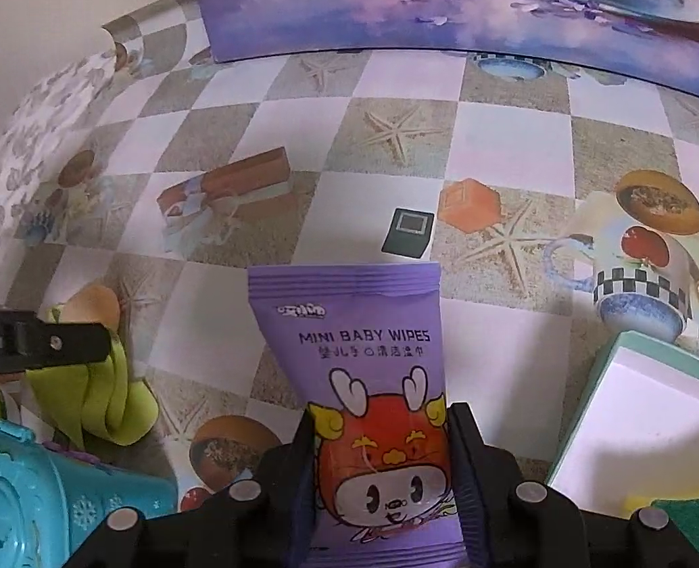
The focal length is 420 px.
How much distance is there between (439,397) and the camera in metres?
0.104

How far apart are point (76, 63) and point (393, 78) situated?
1.663 feet

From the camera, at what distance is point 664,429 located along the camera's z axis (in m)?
0.125

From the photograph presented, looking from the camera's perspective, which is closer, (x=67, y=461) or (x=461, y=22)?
(x=67, y=461)

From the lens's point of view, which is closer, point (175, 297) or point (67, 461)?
point (67, 461)

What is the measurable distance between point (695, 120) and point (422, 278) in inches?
8.96

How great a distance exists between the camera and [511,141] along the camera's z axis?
0.659ft

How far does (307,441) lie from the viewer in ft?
0.311

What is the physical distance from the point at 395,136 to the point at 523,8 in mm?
123

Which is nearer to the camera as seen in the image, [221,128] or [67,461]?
[67,461]

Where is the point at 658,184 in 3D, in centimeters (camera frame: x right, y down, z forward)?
(16.1, -5.5, 17.0)

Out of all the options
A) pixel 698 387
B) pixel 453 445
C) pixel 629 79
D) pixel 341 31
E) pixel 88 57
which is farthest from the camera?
pixel 88 57

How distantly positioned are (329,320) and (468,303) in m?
0.083

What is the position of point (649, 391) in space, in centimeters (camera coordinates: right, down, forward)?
(12.1, 4.3, 13.2)

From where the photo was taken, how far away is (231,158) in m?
0.246

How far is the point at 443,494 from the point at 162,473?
0.145 metres

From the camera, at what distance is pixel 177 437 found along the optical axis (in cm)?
18.0

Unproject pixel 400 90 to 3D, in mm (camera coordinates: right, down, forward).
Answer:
(30, -119, 235)

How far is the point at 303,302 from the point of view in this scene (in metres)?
0.112

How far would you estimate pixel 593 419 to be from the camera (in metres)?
0.136

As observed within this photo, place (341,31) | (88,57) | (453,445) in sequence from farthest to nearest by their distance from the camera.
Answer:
(88,57) > (341,31) > (453,445)

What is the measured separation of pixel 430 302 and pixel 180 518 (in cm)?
8.7

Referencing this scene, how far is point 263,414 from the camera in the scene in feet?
0.572
